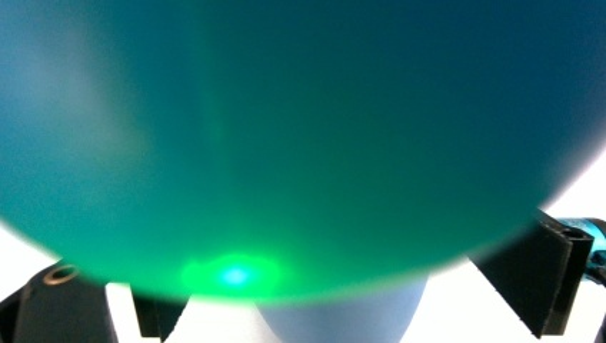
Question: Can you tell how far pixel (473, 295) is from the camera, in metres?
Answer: 0.134

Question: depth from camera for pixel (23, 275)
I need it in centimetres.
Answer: 18.2

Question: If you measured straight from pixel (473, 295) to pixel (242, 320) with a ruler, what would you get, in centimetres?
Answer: 10.6

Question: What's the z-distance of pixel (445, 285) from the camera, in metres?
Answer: 0.139

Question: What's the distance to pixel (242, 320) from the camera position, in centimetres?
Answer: 14.9

